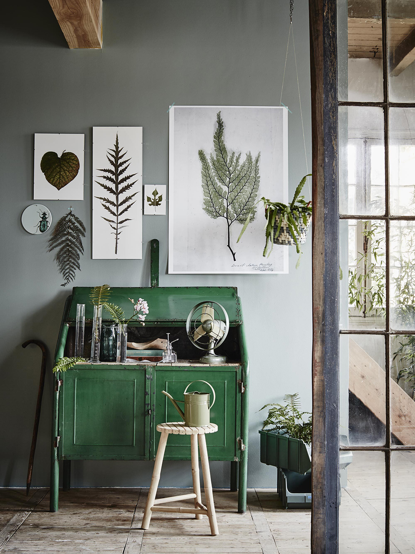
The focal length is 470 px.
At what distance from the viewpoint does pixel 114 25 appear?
3.50 meters

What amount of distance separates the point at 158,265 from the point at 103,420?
113 centimetres

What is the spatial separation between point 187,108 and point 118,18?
0.85 metres

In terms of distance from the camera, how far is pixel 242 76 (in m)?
3.50

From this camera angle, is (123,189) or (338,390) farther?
(123,189)

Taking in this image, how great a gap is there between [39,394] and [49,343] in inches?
14.1

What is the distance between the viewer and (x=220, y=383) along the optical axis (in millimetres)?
2951

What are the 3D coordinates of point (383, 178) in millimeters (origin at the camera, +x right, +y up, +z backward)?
(744, 416, -2000)

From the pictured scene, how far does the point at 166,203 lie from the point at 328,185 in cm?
169

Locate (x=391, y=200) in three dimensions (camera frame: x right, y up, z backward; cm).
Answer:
(78, 32, -200)

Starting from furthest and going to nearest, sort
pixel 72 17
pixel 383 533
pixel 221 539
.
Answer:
pixel 72 17, pixel 221 539, pixel 383 533

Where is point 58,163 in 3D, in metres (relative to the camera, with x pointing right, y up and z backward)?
(-1.08, 0.83, -3.45)

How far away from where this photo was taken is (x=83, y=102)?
11.5 feet

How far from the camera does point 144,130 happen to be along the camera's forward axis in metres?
3.48

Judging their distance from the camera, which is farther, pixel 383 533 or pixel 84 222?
pixel 84 222

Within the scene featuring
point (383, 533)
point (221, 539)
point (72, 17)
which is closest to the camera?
point (383, 533)

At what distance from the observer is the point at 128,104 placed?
3488 mm

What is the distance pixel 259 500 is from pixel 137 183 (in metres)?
2.35

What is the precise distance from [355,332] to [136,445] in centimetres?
164

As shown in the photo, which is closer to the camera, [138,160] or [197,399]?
[197,399]

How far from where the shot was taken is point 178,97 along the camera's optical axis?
3.49 m

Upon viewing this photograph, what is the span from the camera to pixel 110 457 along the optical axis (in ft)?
9.61

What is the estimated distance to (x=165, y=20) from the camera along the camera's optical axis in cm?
352
